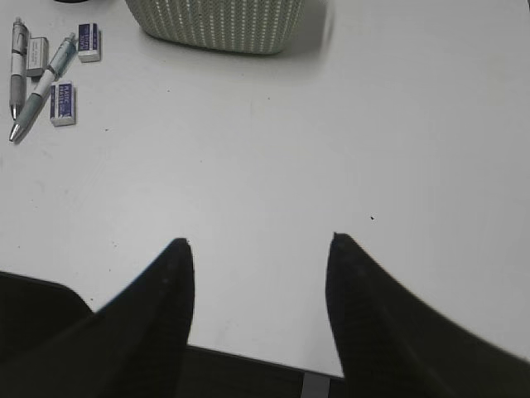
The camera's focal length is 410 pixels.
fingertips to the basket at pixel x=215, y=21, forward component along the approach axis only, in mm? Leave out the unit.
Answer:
342
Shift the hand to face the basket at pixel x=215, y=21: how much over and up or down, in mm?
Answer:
40 to the left; 51 up
